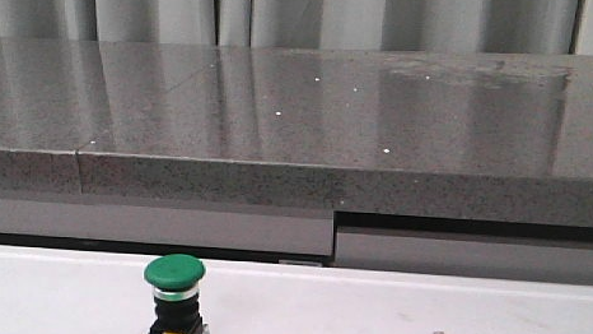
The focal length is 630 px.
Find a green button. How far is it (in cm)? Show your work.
Pixel: (173, 272)
Edge pixels: (144, 272), (204, 272)
Size in the image = 204 - 144 = 60 px
True size ≈ 3.7 cm
Distance from the camera = focal length · true size / size in the image = 630 · 3.7 / 60 = 38.9 cm
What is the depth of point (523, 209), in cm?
50.2
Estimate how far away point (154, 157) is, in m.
0.53
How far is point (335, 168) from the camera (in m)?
0.51
